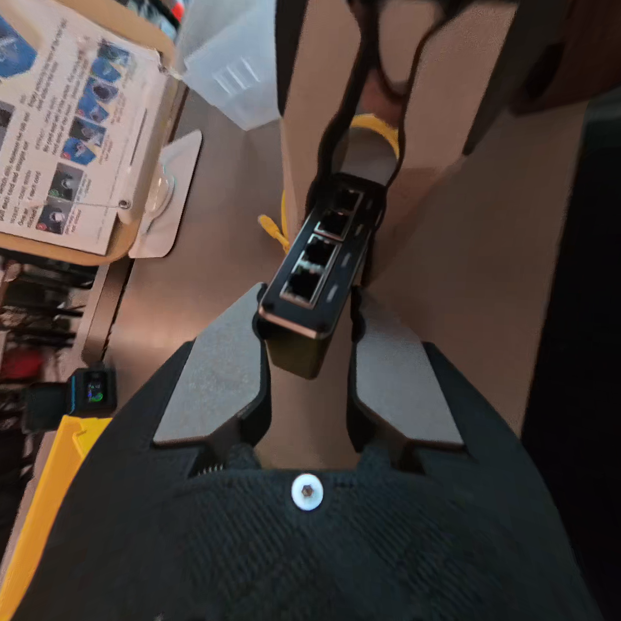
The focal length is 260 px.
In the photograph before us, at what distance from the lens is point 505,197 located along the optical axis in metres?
0.175

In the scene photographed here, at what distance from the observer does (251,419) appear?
0.230 feet

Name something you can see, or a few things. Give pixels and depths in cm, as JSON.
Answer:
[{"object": "board", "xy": [67, 134], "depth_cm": 30.1}, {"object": "white plastic stand", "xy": [168, 188], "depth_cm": 44.4}, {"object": "loose plug", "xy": [268, 225], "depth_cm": 28.0}, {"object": "black switch", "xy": [312, 268], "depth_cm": 10.1}]

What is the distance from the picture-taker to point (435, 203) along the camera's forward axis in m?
0.200

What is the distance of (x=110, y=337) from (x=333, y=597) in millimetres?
573

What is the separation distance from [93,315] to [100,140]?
372mm

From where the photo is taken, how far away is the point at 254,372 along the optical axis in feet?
0.264

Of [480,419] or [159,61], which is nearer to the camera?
[480,419]

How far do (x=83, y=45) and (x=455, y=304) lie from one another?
50.6 cm

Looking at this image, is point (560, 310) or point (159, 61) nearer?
point (560, 310)

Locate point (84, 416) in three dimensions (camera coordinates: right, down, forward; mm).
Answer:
(-331, 155, 381)

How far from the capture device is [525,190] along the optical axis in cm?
16.9

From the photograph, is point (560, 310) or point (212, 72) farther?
point (212, 72)

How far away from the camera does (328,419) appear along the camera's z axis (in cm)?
21.2

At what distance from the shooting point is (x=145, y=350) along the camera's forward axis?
0.396 m

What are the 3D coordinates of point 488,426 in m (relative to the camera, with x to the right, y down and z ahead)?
(0.045, 0.029, 0.065)

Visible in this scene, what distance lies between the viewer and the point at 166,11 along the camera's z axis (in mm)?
699

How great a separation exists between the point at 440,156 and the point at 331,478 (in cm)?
11.2
